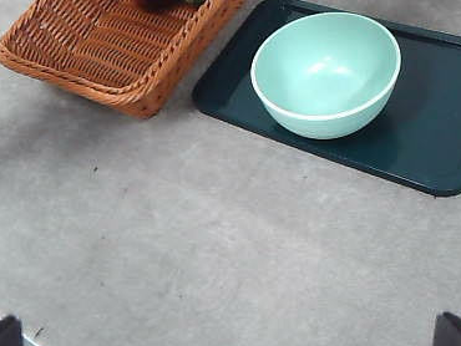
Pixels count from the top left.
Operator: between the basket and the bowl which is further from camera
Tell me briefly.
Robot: My answer is the basket.
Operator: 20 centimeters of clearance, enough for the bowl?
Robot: yep
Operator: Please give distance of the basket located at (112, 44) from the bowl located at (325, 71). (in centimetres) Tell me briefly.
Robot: About 23.6 centimeters.
